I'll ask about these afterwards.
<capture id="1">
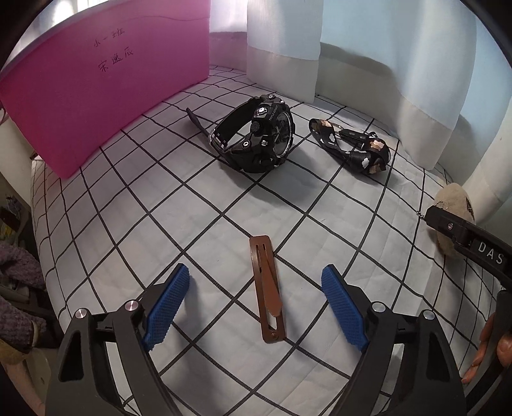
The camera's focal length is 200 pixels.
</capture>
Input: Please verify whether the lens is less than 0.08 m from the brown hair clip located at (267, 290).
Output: no
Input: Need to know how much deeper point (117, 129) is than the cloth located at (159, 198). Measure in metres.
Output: 0.051
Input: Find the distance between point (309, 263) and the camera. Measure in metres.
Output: 0.123
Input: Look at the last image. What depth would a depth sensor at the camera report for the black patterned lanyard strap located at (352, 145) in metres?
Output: 0.186
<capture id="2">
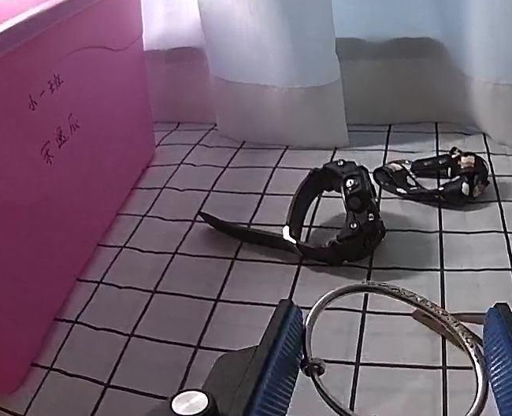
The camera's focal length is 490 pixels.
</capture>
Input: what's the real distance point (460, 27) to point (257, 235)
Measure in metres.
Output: 0.250
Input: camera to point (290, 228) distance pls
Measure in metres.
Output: 0.323
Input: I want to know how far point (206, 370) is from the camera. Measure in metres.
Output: 0.266
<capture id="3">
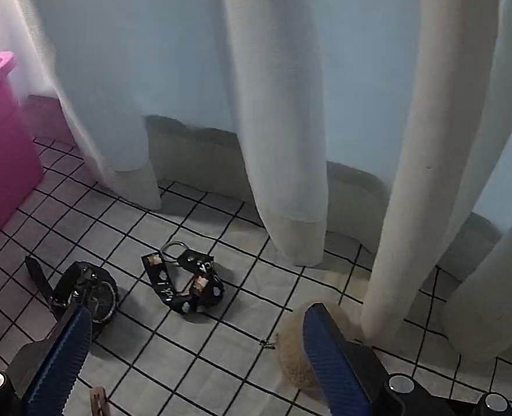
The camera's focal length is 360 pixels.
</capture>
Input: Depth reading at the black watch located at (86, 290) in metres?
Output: 0.274
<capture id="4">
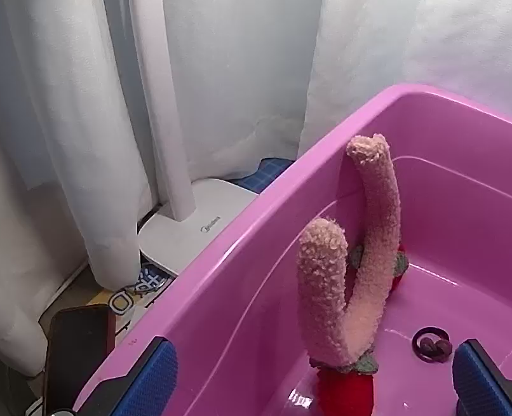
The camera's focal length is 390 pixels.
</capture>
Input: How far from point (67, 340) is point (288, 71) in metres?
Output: 0.378
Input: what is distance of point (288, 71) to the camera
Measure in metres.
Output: 0.436
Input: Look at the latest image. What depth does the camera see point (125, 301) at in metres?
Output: 0.383
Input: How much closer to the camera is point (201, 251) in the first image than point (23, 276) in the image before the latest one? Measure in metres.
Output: 0.210
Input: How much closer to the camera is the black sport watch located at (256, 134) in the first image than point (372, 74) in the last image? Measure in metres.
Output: 0.233
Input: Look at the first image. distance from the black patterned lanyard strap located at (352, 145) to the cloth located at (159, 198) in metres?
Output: 0.197
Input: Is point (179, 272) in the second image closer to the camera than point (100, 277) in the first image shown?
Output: no
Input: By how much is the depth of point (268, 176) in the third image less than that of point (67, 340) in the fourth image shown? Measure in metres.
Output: 0.059
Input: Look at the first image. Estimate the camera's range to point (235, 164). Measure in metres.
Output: 0.156
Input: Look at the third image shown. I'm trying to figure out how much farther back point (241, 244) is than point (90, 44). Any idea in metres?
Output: 0.122
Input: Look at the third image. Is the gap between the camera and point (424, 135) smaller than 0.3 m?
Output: yes
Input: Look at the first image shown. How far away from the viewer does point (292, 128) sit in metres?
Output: 0.156
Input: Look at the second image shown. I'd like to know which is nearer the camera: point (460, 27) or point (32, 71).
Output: point (32, 71)
